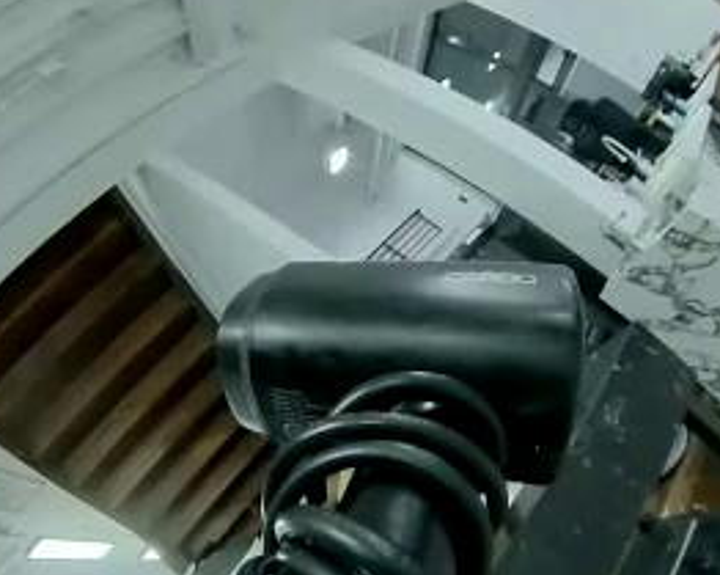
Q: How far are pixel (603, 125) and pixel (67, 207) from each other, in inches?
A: approximately 117 in
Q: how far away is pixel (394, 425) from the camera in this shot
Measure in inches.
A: approximately 4 in
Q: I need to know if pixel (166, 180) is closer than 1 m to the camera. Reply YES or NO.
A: NO
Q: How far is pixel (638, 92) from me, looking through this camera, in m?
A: approximately 4.88 m
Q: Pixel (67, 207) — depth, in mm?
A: approximately 1561 mm
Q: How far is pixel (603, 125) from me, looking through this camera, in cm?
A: approximately 248 cm
